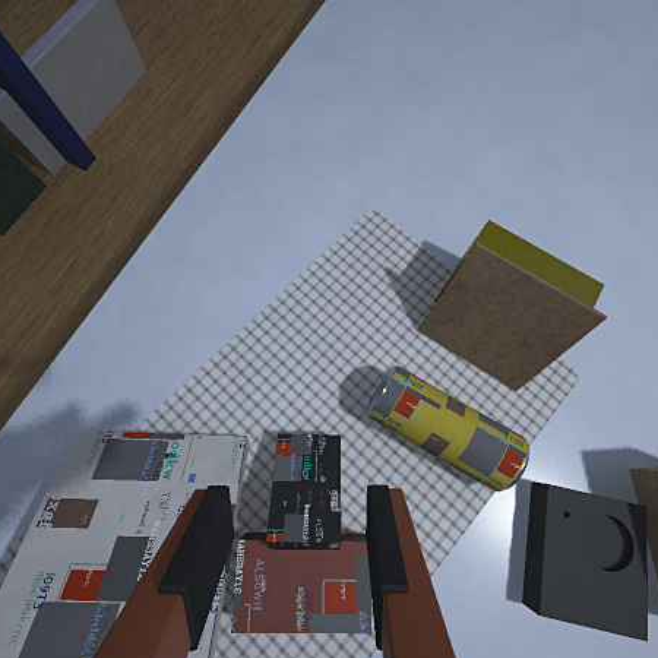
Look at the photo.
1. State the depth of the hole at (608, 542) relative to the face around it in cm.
0.8 cm
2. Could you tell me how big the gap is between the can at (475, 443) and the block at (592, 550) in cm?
3.3 cm
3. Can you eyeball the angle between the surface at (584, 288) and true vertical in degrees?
90°
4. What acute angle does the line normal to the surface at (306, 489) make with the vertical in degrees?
24°
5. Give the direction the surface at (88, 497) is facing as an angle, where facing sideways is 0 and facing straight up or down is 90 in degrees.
68°
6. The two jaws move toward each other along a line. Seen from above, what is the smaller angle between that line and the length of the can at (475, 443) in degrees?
30°
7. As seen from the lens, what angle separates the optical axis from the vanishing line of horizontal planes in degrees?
71°
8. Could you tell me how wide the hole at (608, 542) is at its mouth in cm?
4.3 cm
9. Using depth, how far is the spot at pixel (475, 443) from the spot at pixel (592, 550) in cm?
14.1 cm
